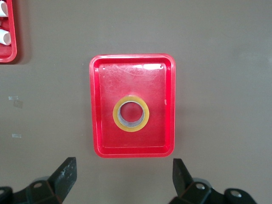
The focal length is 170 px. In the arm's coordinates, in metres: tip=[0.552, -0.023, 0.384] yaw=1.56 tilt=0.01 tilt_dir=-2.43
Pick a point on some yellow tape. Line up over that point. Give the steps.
Yellow tape: pixel (131, 113)
Going straight down, the gripper lands at: (133, 108)
Error right in the picture ≈ -0.010 m
Error up in the picture ≈ -0.019 m
Picture right, in the arm's axes = (cos(yaw), sin(yaw)) = (cos(1.56), sin(1.56)) = (0.011, 1.000)
Picture up, in the arm's axes = (-sin(yaw), cos(yaw)) = (-1.000, 0.011)
Move = error right × picture right + error up × picture up = -0.010 × (0.011, 1.000) + (-0.019) × (-1.000, 0.011) = (0.019, -0.010) m
Target = tip + move = (0.552, -0.023) + (0.019, -0.010) = (0.571, -0.033) m
Distance to move = √(0.019² + (-0.010)²) = 0.021 m
Lined up before the move (within 0.02 m)? 0.021 ≥ 0.02, so no
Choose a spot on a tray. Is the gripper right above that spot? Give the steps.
Tray: pixel (98, 106)
Going straight down, the gripper lands at: (133, 108)
Error right in the picture ≈ -0.116 m
Error up in the picture ≈ 0.007 m
Picture right, in the arm's axes = (cos(yaw), sin(yaw)) = (cos(1.56), sin(1.56)) = (0.011, 1.000)
Picture up, in the arm's axes = (-sin(yaw), cos(yaw)) = (-1.000, 0.011)
Move = error right × picture right + error up × picture up = -0.116 × (0.011, 1.000) + 0.007 × (-1.000, 0.011) = (-0.008, -0.116) m
Target = tip + move = (0.552, -0.023) + (-0.008, -0.116) = (0.544, -0.139) m
Distance to move = √((-0.008)² + (-0.116)²) = 0.116 m
Lined up (within 0.02 m)? 0.116 ≥ 0.02, so no
